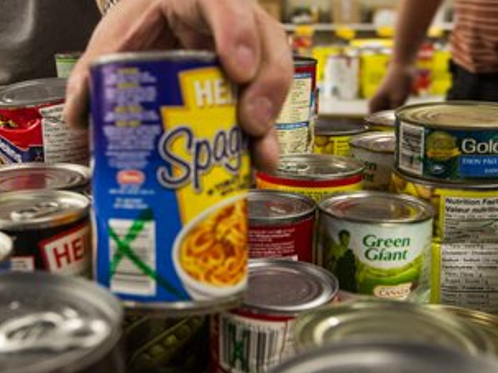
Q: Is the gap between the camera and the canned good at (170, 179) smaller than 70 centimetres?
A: yes
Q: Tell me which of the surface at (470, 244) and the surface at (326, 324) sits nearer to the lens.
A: the surface at (326, 324)
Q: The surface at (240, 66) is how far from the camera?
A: approx. 46.4 centimetres
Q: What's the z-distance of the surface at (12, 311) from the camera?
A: approx. 42.9 centimetres
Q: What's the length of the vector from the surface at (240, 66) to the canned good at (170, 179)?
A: approx. 5.9 centimetres
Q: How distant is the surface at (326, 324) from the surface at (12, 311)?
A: approx. 13.8 centimetres
